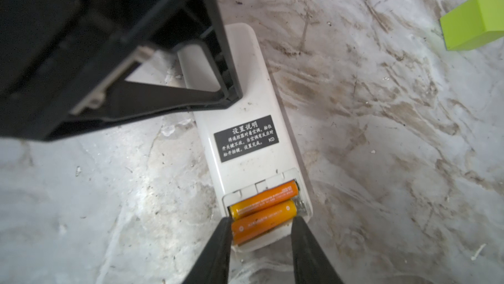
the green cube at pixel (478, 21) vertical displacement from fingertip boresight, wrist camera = 0.086 m up.
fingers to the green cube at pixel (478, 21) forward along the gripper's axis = 0.100 m.
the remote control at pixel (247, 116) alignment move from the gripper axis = 0.007 m left and 0.037 m up.
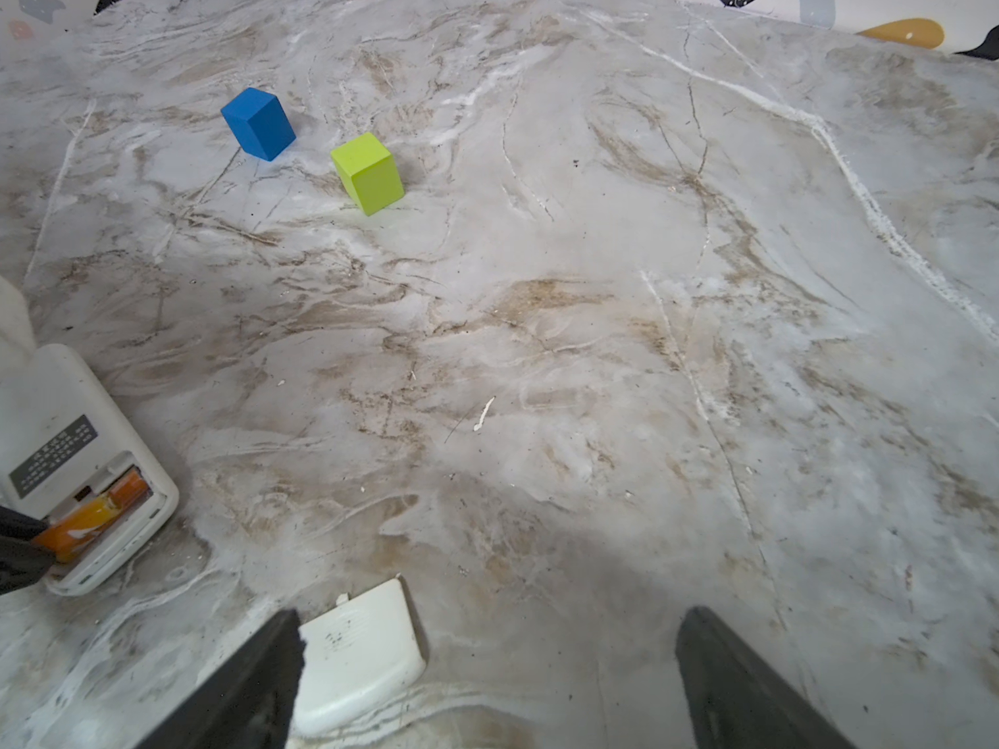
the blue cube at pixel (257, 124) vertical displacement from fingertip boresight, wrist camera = 0.097 m up.
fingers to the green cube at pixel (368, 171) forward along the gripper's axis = 0.232 m.
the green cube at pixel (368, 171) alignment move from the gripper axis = 0.071 m left and 0.071 m up.
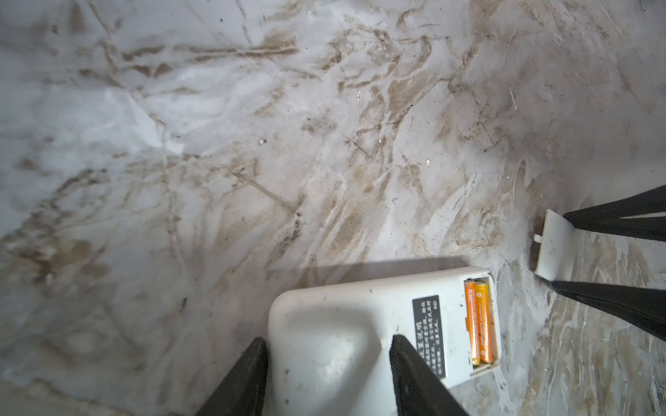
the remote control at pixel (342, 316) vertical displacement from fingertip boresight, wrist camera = 0.009 m up.
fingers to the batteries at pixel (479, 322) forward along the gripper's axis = 0.028 m.
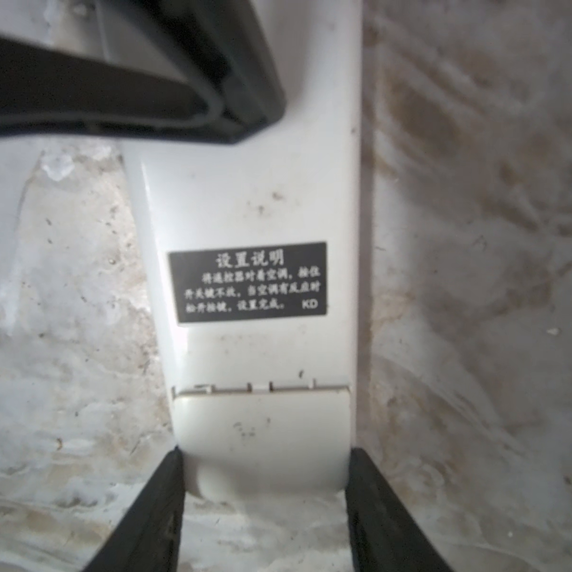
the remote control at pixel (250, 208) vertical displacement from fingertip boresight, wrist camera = 0.069 m up.
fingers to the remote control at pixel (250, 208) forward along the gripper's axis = 0.009 m.
